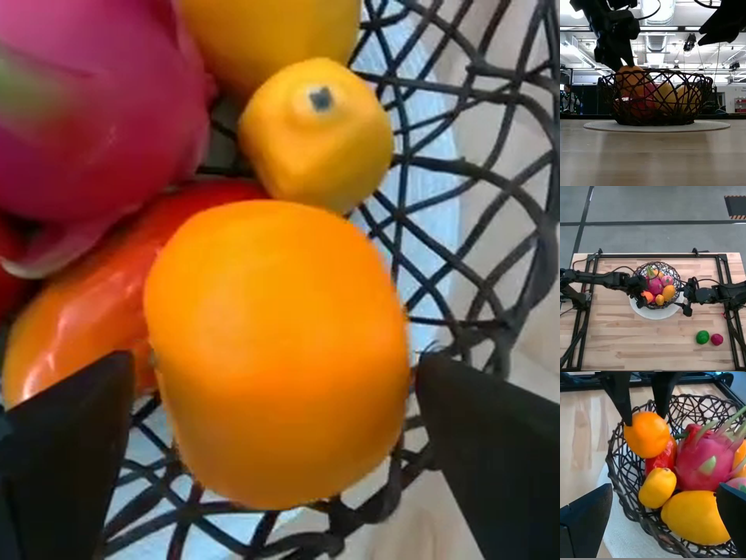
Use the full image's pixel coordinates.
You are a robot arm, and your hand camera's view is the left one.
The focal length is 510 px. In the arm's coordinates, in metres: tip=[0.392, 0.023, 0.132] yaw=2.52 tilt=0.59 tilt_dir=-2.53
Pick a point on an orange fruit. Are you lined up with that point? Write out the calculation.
Orange fruit: at (274, 351)
Where the gripper would land: (279, 372)
Error right in the image ≈ -0.004 m
Error up in the image ≈ 0.003 m
Image right, in the arm's axes = (cos(yaw), sin(yaw)) = (cos(2.52), sin(2.52)) = (-0.813, 0.582)
Image up, in the arm's axes = (-sin(yaw), cos(yaw)) = (-0.582, -0.813)
Move = error right * image right + error up * image up = -0.004 * (-0.813, 0.582) + 0.003 * (-0.582, -0.813) = (0.002, -0.005) m
Target = tip + move = (0.392, 0.023) + (0.002, -0.005) = (0.394, 0.018) m
Length of the move = sqrt(0.002^2 + (-0.005)^2) = 0.005 m
Lined up (within 0.02 m)? 0.005 < 0.02, so yes
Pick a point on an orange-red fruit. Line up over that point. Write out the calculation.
Orange-red fruit: at (67, 351)
Where the gripper would land: (279, 372)
Error right in the image ≈ -0.051 m
Error up in the image ≈ 0.008 m
Image right, in the arm's axes = (cos(yaw), sin(yaw)) = (cos(2.52), sin(2.52)) = (-0.813, 0.582)
Image up, in the arm's axes = (-sin(yaw), cos(yaw)) = (-0.582, -0.813)
Move = error right * image right + error up * image up = -0.051 * (-0.813, 0.582) + 0.008 * (-0.582, -0.813) = (0.037, -0.036) m
Target = tip + move = (0.392, 0.023) + (0.037, -0.036) = (0.429, -0.013) m
Length of the move = sqrt(0.037^2 + (-0.036)^2) = 0.052 m
Already lined up (within 0.02 m)? 0.052 >= 0.02, so no
